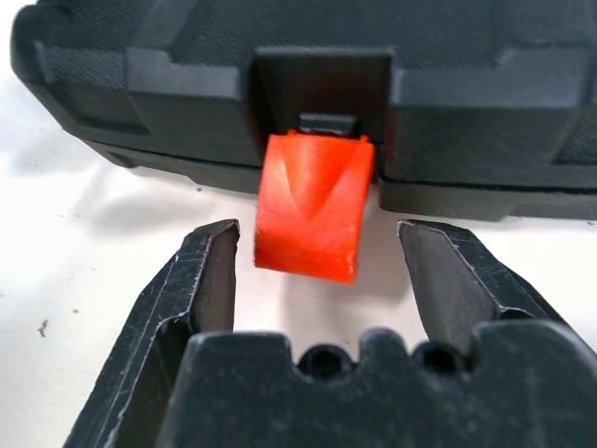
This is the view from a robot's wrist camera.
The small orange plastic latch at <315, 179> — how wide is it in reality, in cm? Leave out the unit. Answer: 2.8
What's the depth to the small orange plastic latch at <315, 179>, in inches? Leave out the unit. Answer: 3.8
